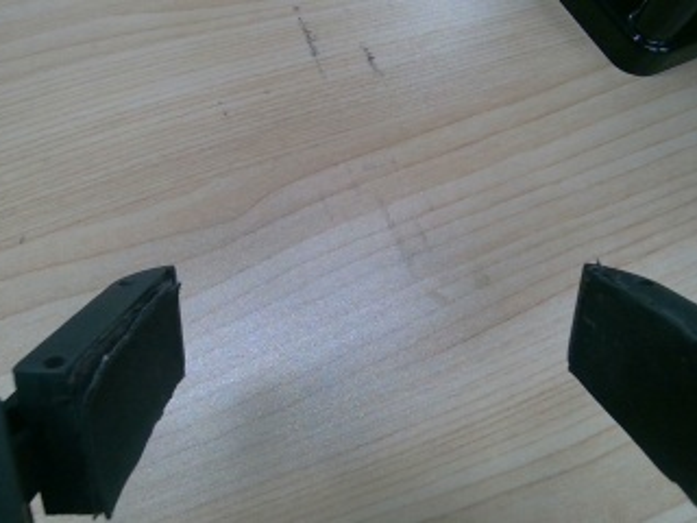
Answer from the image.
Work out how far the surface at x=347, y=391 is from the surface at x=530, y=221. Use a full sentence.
Going straight from the surface at x=347, y=391 to the surface at x=530, y=221 covers 8.7 centimeters.
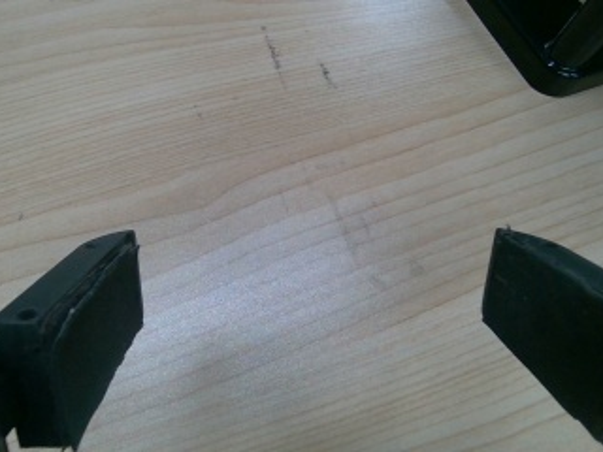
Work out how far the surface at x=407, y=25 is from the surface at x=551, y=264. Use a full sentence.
Going straight from the surface at x=407, y=25 to the surface at x=551, y=264 covers 17.1 centimeters.
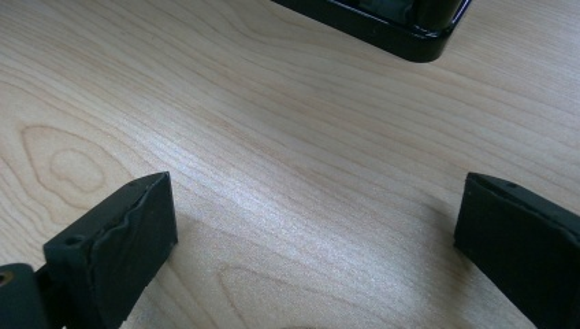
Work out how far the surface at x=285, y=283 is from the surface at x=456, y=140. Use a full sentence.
Going straight from the surface at x=285, y=283 to the surface at x=456, y=140 covers 8.2 centimeters.
